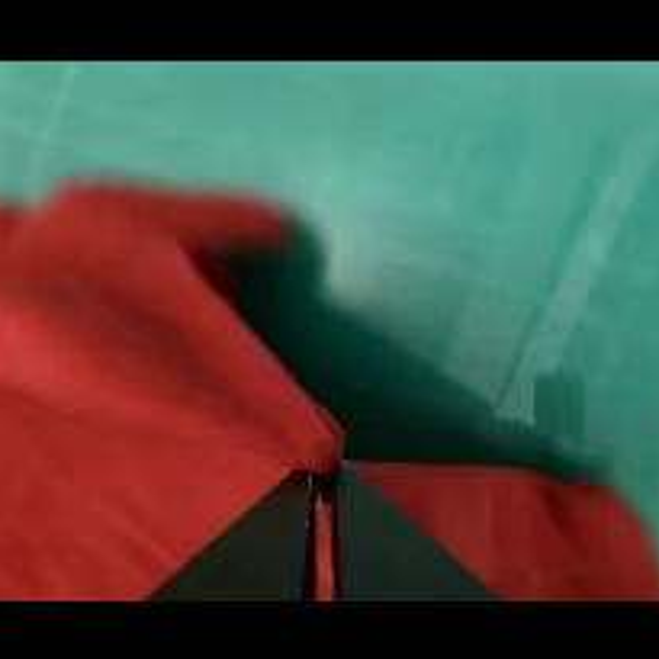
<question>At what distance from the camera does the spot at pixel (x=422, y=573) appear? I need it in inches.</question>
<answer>4.4 inches</answer>
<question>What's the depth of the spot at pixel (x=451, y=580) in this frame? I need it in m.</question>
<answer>0.110 meters</answer>
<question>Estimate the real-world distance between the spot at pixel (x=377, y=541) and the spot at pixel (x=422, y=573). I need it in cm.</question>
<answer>1.3 centimeters</answer>
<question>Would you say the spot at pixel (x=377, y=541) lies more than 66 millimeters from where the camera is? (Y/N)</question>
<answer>Y</answer>
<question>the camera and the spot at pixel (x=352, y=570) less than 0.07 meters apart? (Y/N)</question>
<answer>N</answer>
